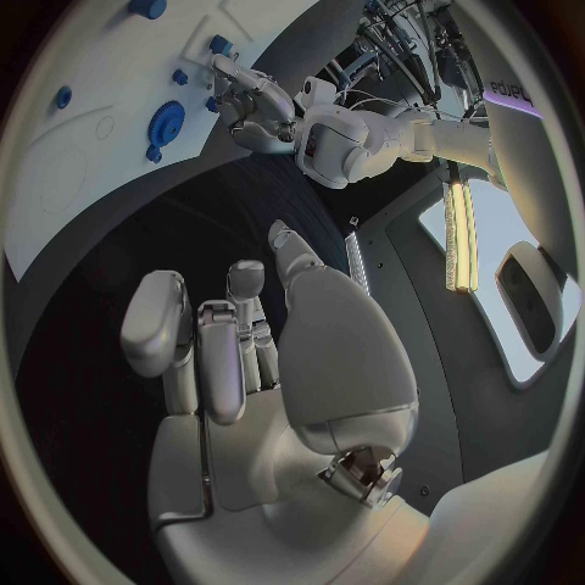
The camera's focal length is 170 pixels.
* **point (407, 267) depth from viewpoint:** 1.7 m
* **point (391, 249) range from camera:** 2.0 m
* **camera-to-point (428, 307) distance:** 1.3 m
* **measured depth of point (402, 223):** 2.1 m
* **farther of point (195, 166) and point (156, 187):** point (195, 166)
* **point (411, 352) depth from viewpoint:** 1.3 m
